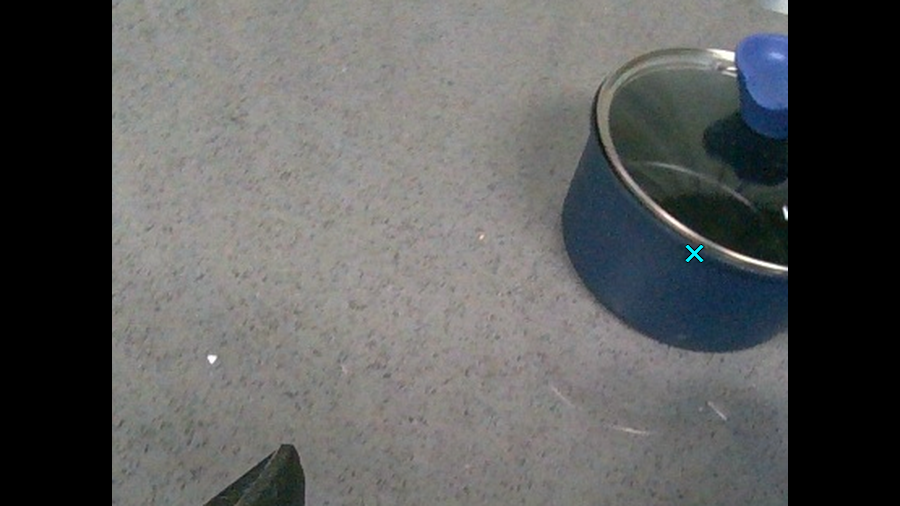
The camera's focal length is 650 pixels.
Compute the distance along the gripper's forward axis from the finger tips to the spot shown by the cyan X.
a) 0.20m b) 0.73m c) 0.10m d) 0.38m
a

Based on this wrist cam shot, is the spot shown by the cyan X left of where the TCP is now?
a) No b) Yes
a

